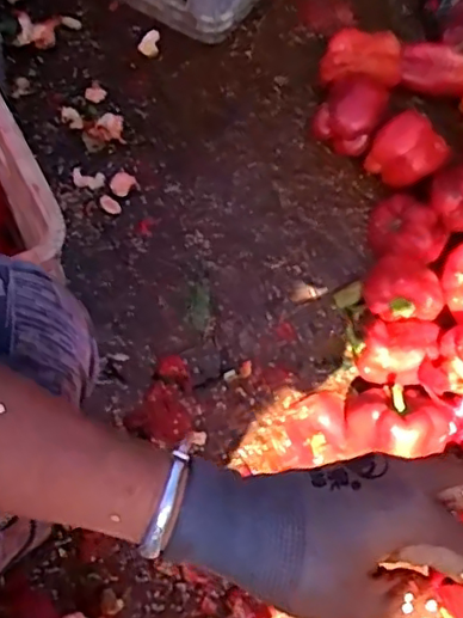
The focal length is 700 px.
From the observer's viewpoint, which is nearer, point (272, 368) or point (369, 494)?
point (369, 494)

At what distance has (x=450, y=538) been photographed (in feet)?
0.999

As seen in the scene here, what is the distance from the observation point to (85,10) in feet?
3.366

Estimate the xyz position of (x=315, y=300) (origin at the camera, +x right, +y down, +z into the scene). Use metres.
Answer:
(0.101, -0.009, 0.891)

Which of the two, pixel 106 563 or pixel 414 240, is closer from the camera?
pixel 106 563

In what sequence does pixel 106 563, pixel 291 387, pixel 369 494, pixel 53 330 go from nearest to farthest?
pixel 369 494, pixel 53 330, pixel 106 563, pixel 291 387

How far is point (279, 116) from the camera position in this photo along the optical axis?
3.313ft

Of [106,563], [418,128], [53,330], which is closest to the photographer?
[53,330]

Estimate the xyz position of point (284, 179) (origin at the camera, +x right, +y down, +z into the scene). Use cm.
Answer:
(6.8, -17.3, 97.0)

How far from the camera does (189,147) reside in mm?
968

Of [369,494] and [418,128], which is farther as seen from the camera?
[418,128]

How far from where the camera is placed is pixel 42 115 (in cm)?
93.6

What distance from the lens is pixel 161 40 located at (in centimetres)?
102.5

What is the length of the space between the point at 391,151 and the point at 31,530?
0.622 meters

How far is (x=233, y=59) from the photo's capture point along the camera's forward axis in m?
1.038

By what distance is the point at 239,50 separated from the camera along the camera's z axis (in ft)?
3.411

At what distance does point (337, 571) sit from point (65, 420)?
0.135m

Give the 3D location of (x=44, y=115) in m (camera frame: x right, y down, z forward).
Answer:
(-0.255, -0.261, 0.938)

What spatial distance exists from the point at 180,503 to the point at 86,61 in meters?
0.825

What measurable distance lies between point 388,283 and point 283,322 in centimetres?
13.0

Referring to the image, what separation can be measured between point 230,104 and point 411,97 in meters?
0.264

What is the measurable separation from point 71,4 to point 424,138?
0.541m

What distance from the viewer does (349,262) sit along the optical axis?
92.1 cm
